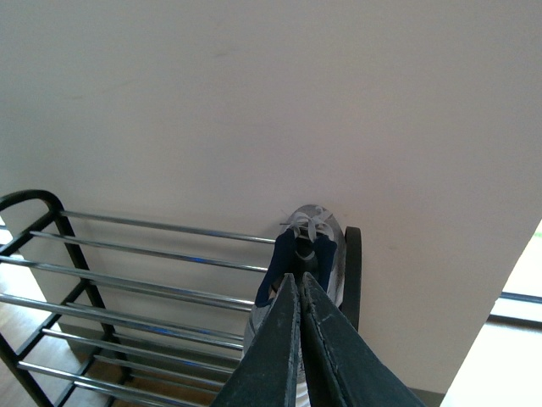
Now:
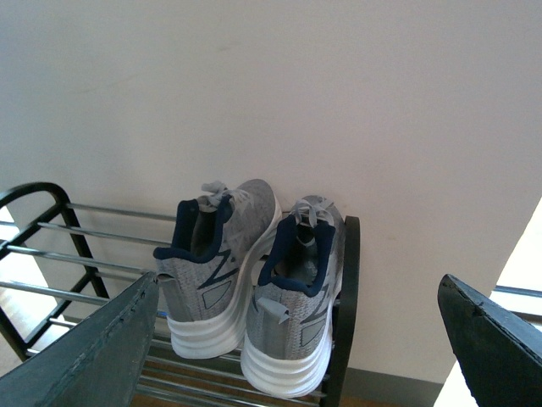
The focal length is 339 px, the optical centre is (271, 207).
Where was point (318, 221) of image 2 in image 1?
[318, 235]
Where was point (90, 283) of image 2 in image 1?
[84, 293]
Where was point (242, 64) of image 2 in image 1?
[239, 69]
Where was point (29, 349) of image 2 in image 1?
[20, 362]
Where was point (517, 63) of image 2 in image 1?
[523, 69]
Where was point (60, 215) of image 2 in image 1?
[54, 223]
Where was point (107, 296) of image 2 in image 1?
[103, 306]
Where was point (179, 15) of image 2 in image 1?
[174, 19]
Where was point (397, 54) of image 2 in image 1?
[399, 60]
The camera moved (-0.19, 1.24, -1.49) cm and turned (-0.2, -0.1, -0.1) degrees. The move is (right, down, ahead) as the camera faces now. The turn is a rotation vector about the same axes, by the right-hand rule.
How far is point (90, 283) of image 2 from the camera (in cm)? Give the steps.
Match in image 1: (84, 293)
Lens distortion: small
Corrected for the turn = (84, 293) rotated by (0.2, 0.1, 0.1) degrees = (85, 291)
Disparity in y = 291 - 283 = 8 px, too small to triangulate
Depth by eye: about 70.8 cm
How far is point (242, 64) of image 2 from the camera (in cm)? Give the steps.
Match in image 1: (239, 69)
Lens distortion: small
Corrected for the turn = (239, 69) rotated by (0.2, 0.1, 0.1) degrees = (240, 68)
Disparity in y = 68 - 64 = 4 px, too small to triangulate
Depth by eye: about 45.0 cm
